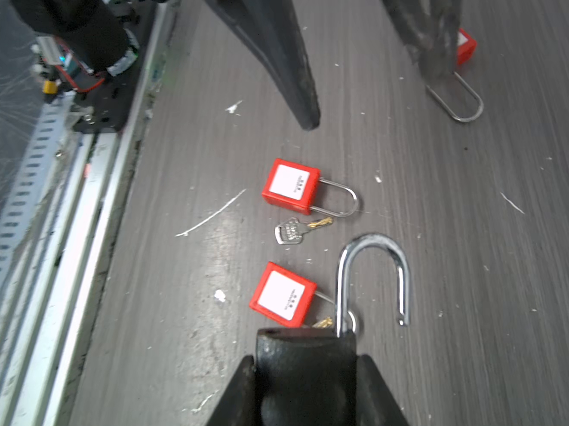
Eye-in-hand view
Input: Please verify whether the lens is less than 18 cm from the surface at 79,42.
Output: No.
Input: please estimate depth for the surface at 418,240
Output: Depth: 24.8 cm.
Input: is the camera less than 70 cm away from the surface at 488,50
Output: Yes.
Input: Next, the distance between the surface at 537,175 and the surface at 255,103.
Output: I get 28.8 cm.
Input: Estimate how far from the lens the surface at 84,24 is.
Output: About 31.1 cm from the camera.
